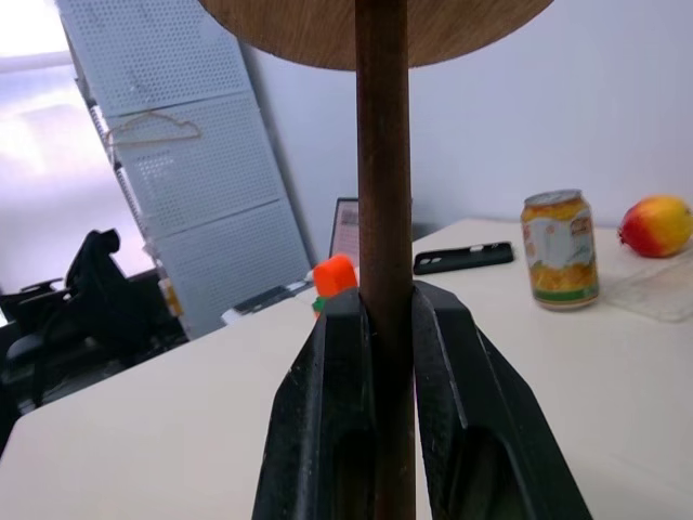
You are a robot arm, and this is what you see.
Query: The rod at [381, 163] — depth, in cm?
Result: 9.3 cm.
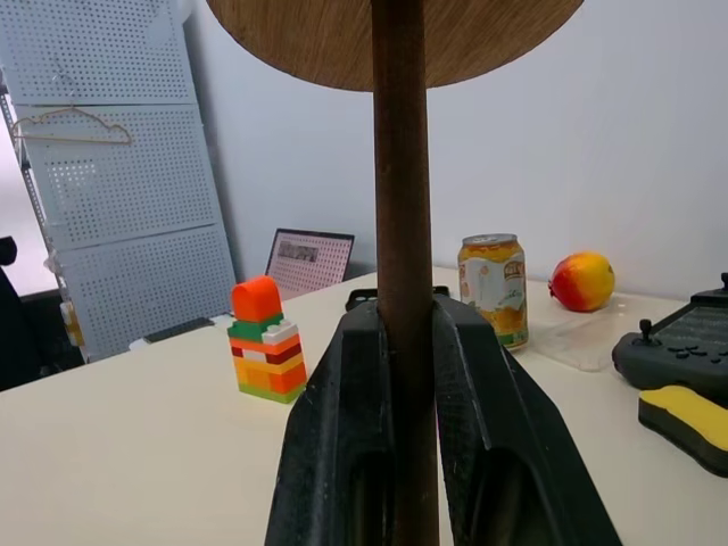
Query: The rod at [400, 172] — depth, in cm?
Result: 9.2 cm.
